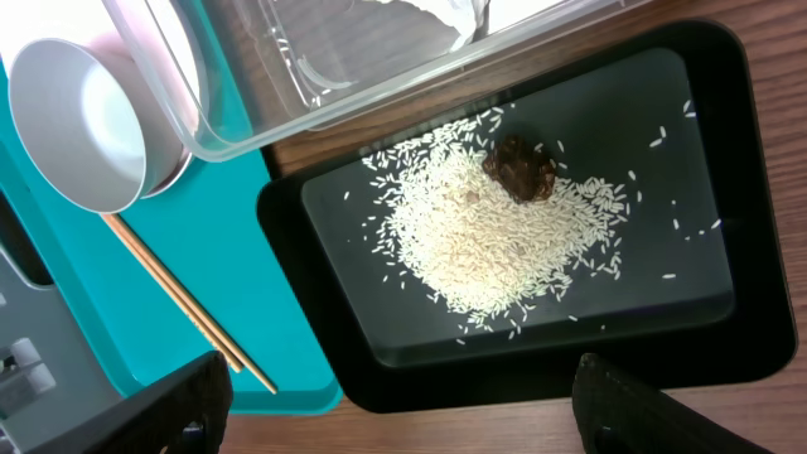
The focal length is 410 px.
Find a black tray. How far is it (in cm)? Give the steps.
Location: (699, 328)
Edge pixels: (289, 278), (767, 192)
Span in pixels = √((767 - 289)² + (278 - 192)²) = 486 px
True span ≈ 27.1 cm
Distance from the camera = focal length × true span / span in pixels = 410 × 27.1 / 486 = 22.9 cm
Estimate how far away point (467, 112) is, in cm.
24.7
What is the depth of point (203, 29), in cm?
26.8
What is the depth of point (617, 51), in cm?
20.8
